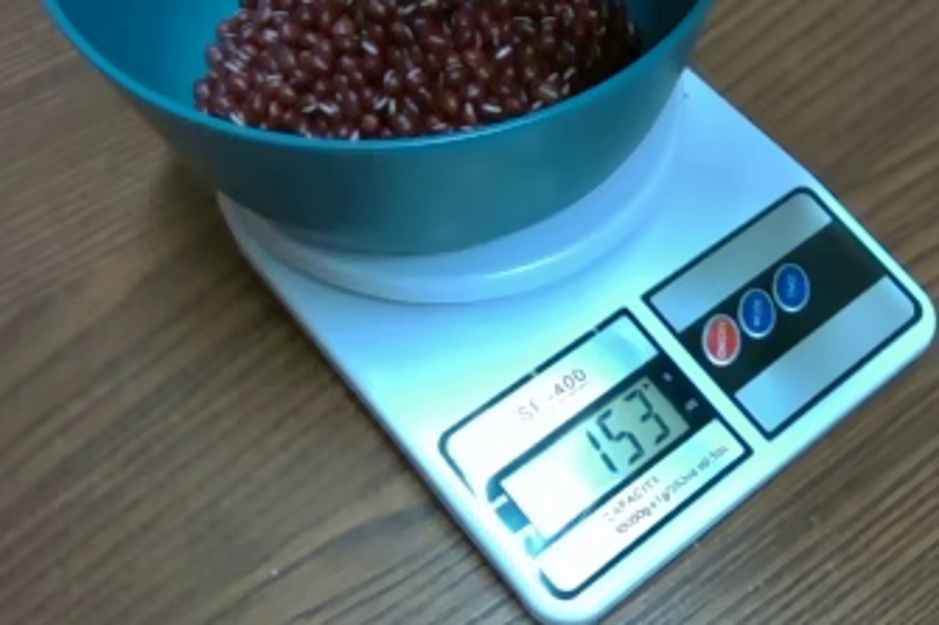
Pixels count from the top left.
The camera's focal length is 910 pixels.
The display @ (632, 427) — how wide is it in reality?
2.1 cm
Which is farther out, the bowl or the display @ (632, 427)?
the display
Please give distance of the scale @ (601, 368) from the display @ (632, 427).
1.9 cm
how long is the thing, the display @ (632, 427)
5.0 cm
